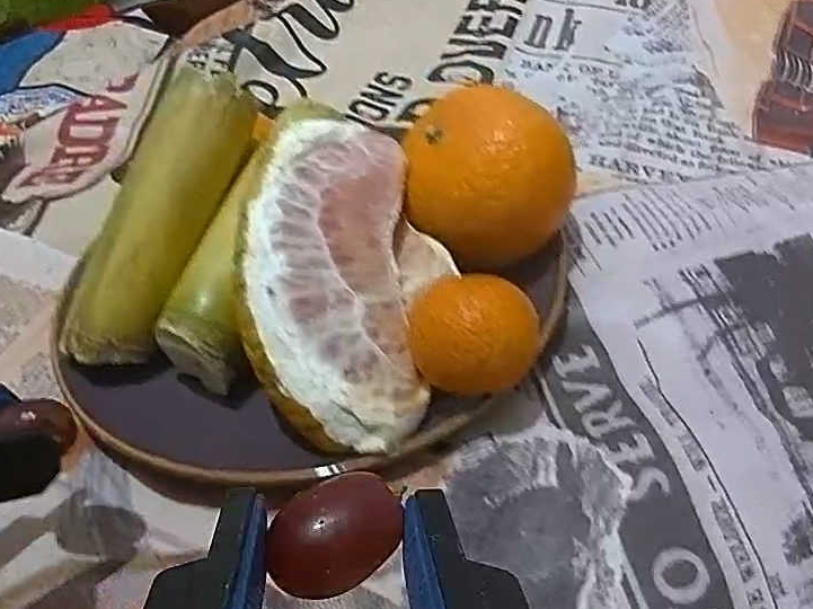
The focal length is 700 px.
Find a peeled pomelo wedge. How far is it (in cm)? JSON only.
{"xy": [325, 336], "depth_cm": 19.5}
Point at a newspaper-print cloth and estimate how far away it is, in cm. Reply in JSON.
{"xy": [807, 429], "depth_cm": 18.2}
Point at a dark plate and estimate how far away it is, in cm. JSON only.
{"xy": [143, 413], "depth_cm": 22.9}
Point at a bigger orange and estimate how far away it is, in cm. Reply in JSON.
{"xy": [494, 174], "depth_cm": 21.5}
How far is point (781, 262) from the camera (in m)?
0.228
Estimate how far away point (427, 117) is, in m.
0.237
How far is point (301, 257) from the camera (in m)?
0.203
